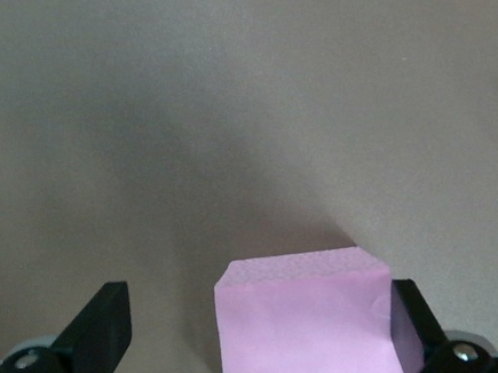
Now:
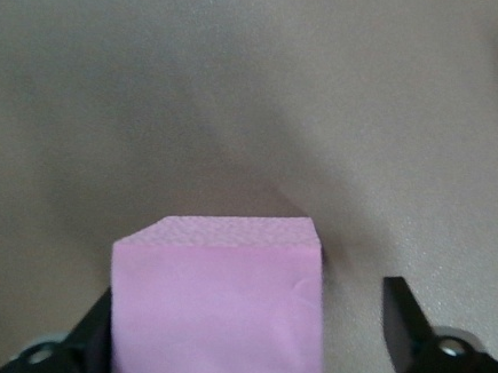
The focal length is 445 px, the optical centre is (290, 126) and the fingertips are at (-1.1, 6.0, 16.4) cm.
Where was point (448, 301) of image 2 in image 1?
[487, 332]
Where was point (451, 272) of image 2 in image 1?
[488, 306]
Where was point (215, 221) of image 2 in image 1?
[278, 260]
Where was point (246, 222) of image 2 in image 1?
[306, 257]
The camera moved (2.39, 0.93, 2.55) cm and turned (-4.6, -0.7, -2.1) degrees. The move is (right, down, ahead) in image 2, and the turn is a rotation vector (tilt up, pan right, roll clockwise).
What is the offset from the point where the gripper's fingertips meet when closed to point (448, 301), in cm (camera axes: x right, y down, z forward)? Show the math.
Match in image 1: (487, 332)
Lens distortion: small
Corrected for the turn = (487, 332) rotated by (4.6, 0.7, 2.1) degrees = (480, 298)
Parallax in x = 480 - 448 = 32 px
Pixels from centre = 480 - 290 = 190 px
Depth = (focal length · move right - pixels from centre · move ahead) / parallax = (445 · 2.39 - 190 · 2.55) / 32 = (1063.55 - 484.5) / 32 = 579.05 / 32 = 18.1 cm
Right of the camera ≈ 6.5 cm
Down from the camera ≈ 7.2 cm
Offset = (right, down, depth) - fingertips = (6.5, 7.2, 18.1) - (-1.1, 6.0, 16.4) = (7.6, 1.2, 1.7) cm
Would the fingertips close on that exact spot? no
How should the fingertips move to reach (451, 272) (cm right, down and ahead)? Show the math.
Match in image 1: (488, 306)
Lens distortion: small
Corrected for the turn = (488, 306) rotated by (4.6, 0.7, 2.1) degrees = (483, 273)
Parallax in x = 483 - 451 = 32 px
Pixels from centre = 483 - 290 = 193 px
Depth = (focal length · move right - pixels from centre · move ahead) / parallax = (445 · 2.39 - 193 · 2.55) / 32 = (1063.55 - 492.15) / 32 = 571.4 / 32 = 17.9 cm
Right of the camera = (x - centre x) · depth / focal length = (451 - 290) · 17.9 / 445 = 6.5 cm
Down from the camera = (y - centre y) · depth / focal length = (272 - 126) · 17.9 / 445 = 5.9 cm
Offset = (right, down, depth) - fingertips = (6.5, 5.9, 17.9) - (-1.1, 6.0, 16.4) = (7.6, -0.1, 1.5) cm
Would the fingertips close on that exact spot? no
